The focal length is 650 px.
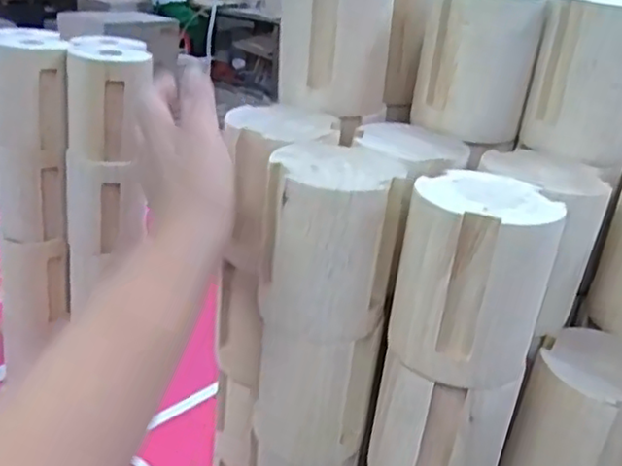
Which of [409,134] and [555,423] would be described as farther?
[409,134]

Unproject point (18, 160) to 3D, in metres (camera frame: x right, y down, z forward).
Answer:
(-0.296, -0.073, 0.647)

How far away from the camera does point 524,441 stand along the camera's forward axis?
0.41 m

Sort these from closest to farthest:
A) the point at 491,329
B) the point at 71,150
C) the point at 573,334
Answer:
the point at 491,329 → the point at 573,334 → the point at 71,150

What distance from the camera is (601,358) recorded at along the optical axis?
15.86 inches

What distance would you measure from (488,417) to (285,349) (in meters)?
0.12

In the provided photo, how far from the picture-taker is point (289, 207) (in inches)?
14.07

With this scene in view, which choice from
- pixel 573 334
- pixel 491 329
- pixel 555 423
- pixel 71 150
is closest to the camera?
pixel 491 329

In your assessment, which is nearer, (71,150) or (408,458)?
(408,458)

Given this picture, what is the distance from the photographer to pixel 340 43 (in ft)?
1.49

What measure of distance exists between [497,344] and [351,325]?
8.2cm

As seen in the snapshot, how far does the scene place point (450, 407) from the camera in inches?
14.62

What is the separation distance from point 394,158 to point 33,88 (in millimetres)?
399

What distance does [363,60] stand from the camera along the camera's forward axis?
0.46 metres

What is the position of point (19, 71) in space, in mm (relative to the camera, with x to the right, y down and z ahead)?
(-281, -156, 616)

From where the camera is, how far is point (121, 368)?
0.973 feet

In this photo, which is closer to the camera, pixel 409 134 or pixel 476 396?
pixel 476 396

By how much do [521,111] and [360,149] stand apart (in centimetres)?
13.9

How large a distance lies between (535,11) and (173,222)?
28.2 centimetres

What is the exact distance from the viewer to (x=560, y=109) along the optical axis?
443 millimetres

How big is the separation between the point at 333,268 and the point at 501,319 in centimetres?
9.3

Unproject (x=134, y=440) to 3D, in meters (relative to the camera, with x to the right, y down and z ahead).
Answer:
(-0.080, 0.094, 0.292)

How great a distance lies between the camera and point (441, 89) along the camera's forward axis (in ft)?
1.53
